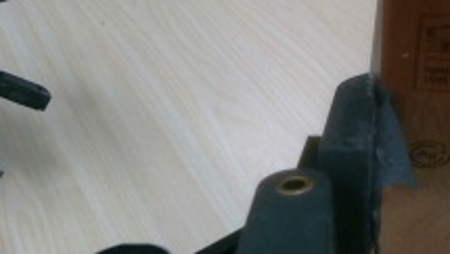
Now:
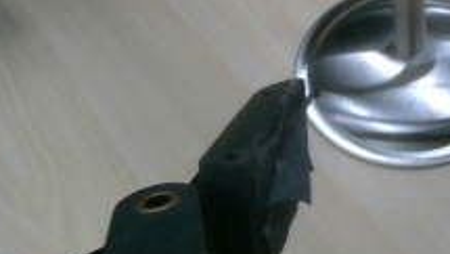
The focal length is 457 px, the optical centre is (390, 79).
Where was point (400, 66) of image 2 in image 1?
hidden
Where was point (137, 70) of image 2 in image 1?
[150, 218]
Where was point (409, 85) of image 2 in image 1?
out of view
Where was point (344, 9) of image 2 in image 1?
hidden
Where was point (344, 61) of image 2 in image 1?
hidden
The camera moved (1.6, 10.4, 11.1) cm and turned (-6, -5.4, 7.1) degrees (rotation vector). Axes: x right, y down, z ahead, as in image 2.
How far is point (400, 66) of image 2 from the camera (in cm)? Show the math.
In image 1: hidden, so can't triangulate
Depth by eye ≈ 28.4 cm
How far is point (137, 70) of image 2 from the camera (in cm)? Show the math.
In image 1: (150, 218)
Lens distortion: small
Without the rotation = (150, 218) rotated by (6, 5.4, -7.1) degrees = (223, 187)
Disparity in y = 187 − 70 = 117 px
Pixels from centre = 187 − 79 = 108 px
Depth = (focal length × move down − pixels from centre × move ahead) / disparity = (457 × 10.4 − 108 × 11.1) / 117 = (4752.8 − 1198.8) / 117 = 3554 / 117 = 30.4 cm
